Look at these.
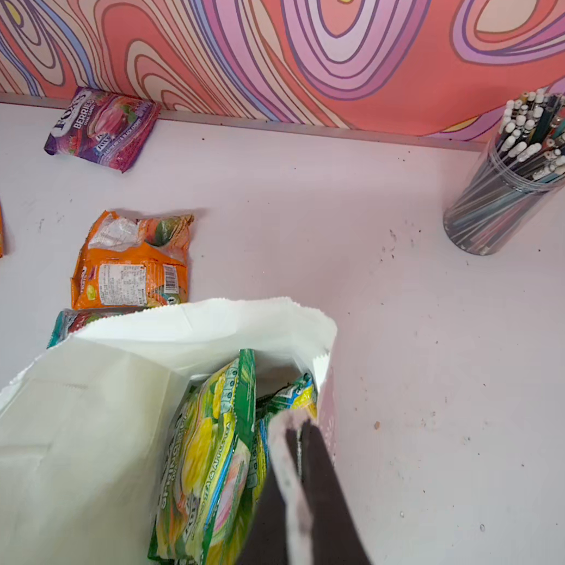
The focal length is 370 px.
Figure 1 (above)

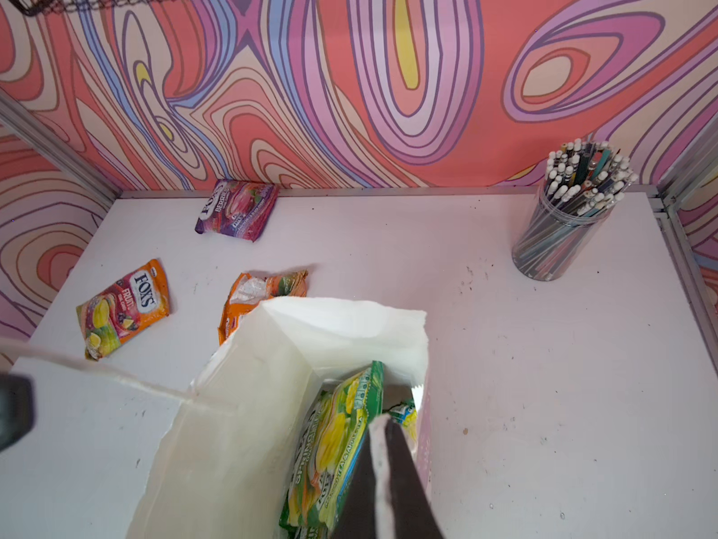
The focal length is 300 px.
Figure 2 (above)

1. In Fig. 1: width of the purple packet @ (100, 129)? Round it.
14 centimeters
